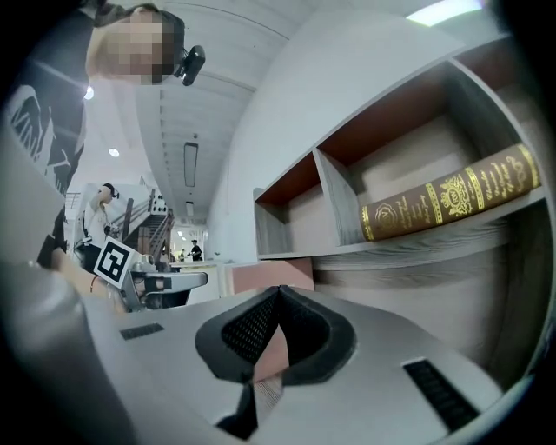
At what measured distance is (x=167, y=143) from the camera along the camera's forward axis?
154.9 cm

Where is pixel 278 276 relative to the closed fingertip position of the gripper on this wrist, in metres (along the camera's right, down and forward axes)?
(0.004, 0.091, 0.226)

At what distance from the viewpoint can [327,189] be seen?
226 millimetres

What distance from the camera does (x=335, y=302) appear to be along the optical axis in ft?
0.245

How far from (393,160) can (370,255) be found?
0.722 feet

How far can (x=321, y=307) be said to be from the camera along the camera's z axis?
0.071 meters

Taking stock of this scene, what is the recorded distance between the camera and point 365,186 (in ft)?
0.925

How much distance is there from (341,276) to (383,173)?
278mm

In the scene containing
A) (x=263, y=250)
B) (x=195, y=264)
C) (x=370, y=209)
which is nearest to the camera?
(x=370, y=209)

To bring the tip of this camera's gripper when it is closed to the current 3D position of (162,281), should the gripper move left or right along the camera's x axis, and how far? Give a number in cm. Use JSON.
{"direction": "left", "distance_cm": 17.2}

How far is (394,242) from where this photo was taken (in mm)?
131

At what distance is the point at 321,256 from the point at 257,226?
245mm

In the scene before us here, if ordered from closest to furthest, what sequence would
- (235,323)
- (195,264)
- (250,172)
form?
(235,323), (195,264), (250,172)

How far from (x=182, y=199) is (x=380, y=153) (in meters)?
4.351

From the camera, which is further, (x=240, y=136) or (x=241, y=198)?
(x=240, y=136)

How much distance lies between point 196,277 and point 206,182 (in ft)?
10.604

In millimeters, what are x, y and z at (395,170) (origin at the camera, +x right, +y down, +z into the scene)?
(252, -112, 219)

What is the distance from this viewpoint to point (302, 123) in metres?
0.481

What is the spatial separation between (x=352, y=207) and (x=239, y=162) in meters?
1.277

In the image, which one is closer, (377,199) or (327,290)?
(377,199)

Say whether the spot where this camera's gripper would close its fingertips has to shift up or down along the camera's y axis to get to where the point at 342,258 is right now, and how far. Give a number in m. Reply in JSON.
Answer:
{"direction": "down", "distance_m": 0.039}

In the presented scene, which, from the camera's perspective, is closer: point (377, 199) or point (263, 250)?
point (377, 199)

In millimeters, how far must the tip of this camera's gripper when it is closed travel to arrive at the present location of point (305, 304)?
39

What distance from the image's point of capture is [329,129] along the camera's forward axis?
0.371 m

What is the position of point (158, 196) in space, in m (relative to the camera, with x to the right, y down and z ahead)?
(-5.285, -1.117, 4.490)

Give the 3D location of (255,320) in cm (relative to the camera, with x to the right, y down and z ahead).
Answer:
(-1.5, 6.4, 7.4)

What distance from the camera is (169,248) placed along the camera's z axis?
305.1cm
